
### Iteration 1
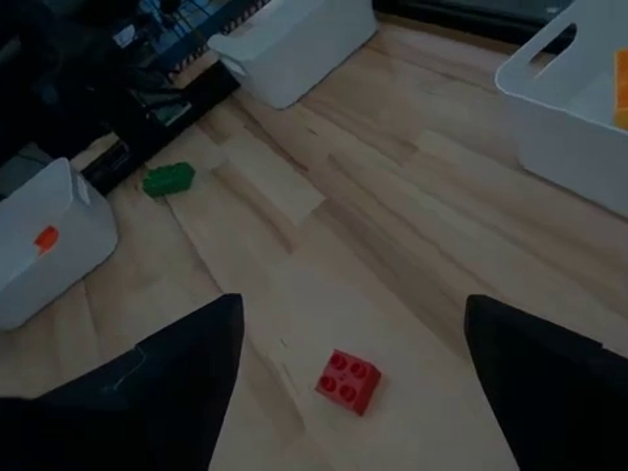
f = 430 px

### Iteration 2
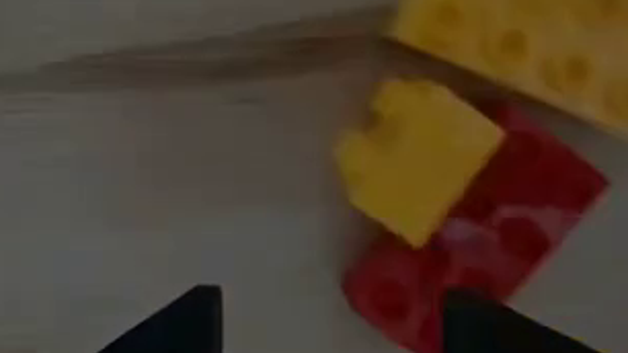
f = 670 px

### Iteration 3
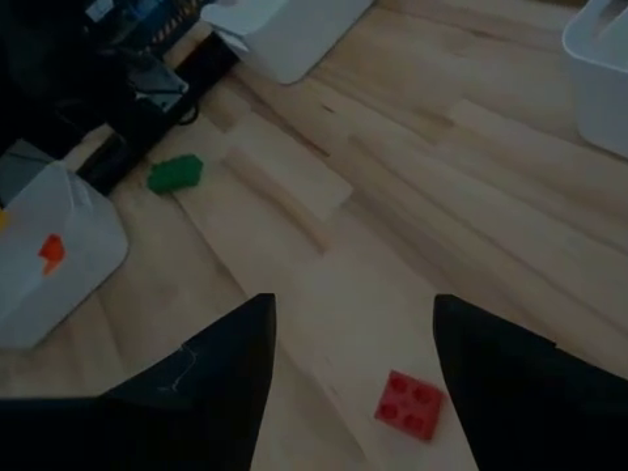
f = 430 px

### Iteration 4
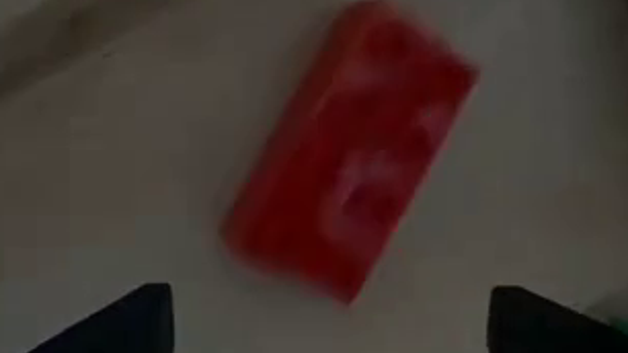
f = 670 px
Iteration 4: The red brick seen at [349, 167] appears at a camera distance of 151 millimetres.
